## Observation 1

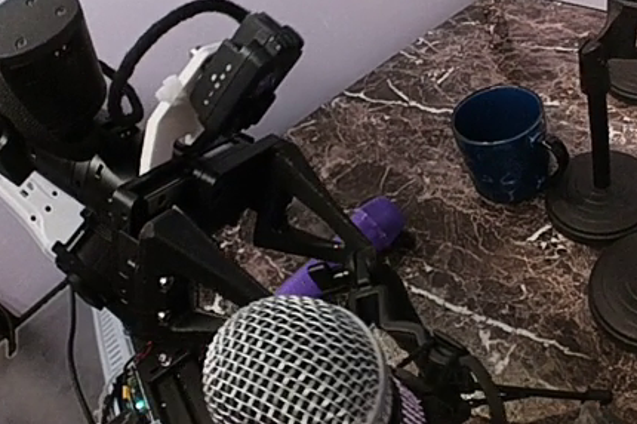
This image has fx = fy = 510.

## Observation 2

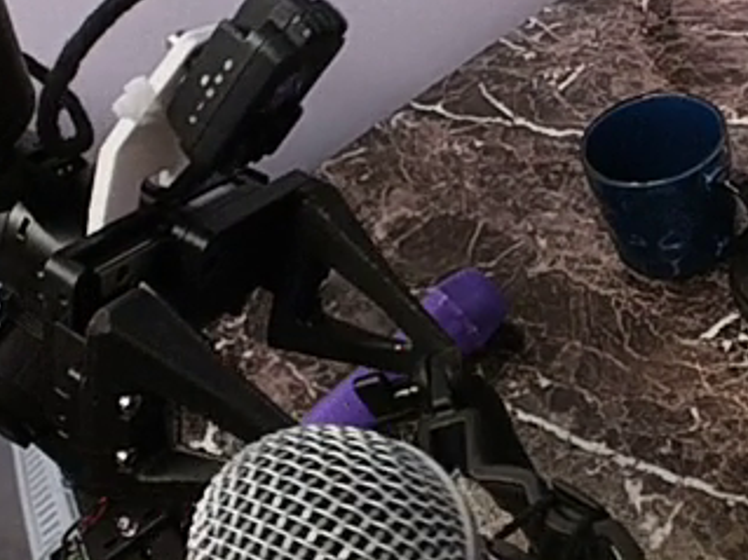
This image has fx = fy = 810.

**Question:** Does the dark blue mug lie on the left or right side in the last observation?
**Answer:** right

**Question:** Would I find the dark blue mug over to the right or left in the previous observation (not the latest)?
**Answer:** right

